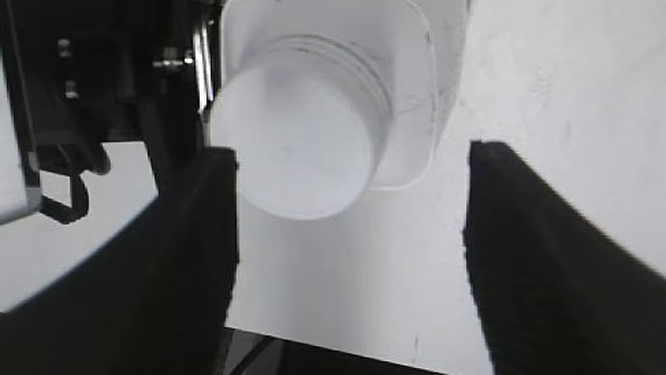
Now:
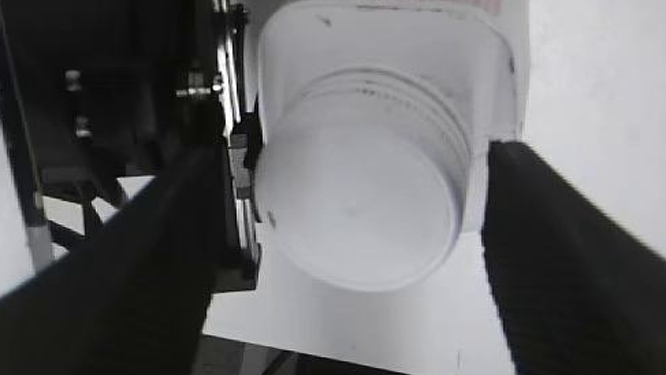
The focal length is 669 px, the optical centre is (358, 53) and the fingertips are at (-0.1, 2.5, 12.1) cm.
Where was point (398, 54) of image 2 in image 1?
[333, 25]
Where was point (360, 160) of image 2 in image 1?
[293, 103]
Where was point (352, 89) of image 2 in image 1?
[290, 48]
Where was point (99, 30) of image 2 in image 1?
[87, 4]
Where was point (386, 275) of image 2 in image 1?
[316, 205]
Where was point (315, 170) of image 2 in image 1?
[257, 110]
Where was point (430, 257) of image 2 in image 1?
[351, 188]
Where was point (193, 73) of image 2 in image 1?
[168, 47]
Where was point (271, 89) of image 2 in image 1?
[229, 54]
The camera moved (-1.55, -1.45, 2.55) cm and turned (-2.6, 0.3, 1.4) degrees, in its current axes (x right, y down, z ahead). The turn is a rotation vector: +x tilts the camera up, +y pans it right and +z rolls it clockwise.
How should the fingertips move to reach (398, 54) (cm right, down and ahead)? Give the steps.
Same point in image 1: (333, 25)
Lens distortion: small
Without the rotation = (333, 25) rotated by (2.6, -0.3, -1.4) degrees = (328, -5)
Parallax in x = 328 - 398 = -70 px
Pixels from centre = 328 - 358 = -30 px
Depth = (focal length * move right - pixels from centre * move ahead) / parallax = (669 * (-1.55) - (-30) * 2.55) / (-70) = (-1036.95 - (-76.5)) / (-70) = -960.45 / (-70) = 13.7 cm
Right of the camera = (x - centre x) * depth / focal length = (398 - 358) * 13.7 / 669 = 0.8 cm
Down from the camera = (y - centre y) * depth / focal length = (54 - 53) * 13.7 / 669 = 0.0 cm
From the fingertips = (right, down, depth) - fingertips = (0.8, 0.0, 13.7) - (-0.1, 2.5, 12.1) = (0.9, -2.5, 1.6) cm
Between the fingers? no
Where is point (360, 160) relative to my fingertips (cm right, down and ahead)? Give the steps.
Same point in image 1: (293, 103)
Lens distortion: small
Without the rotation = (293, 103) rotated by (2.6, -0.3, -1.4) degrees = (290, 74)
Parallax in y = 74 - 160 = -86 px
Pixels from centre = 74 - 53 = 21 px
Depth = (focal length * move down - pixels from centre * move ahead) / parallax = (669 * (-1.45) - 21 * 2.55) / (-86) = (-970.05 - 53.55) / (-86) = -1023.6 / (-86) = 11.9 cm
Right of the camera = (x - centre x) * depth / focal length = (360 - 358) * 11.9 / 669 = 0.0 cm
Down from the camera = (y - centre y) * depth / focal length = (160 - 53) * 11.9 / 669 = 1.9 cm
From the fingertips = (right, down, depth) - fingertips = (0.0, 1.9, 11.9) - (-0.1, 2.5, 12.1) = (0.1, -0.6, -0.2) cm
Between the fingers? yes
